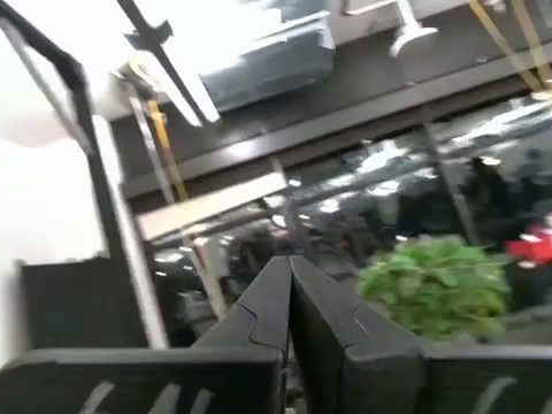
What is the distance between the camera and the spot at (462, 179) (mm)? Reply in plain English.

Along the camera's viewing axis, the spot at (462, 179) is 3980 mm out.

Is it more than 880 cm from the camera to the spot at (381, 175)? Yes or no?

No

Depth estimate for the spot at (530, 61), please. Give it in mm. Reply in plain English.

The distance from the camera to the spot at (530, 61) is 3871 mm.

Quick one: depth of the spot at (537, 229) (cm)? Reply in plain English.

The range from the camera to the spot at (537, 229) is 247.2 cm.

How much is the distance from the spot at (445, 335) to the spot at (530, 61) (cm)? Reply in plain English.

The segment joining the spot at (445, 335) and the spot at (530, 61) has a length of 433.5 cm.

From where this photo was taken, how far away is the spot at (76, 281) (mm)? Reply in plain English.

The distance from the camera to the spot at (76, 281) is 3234 mm.

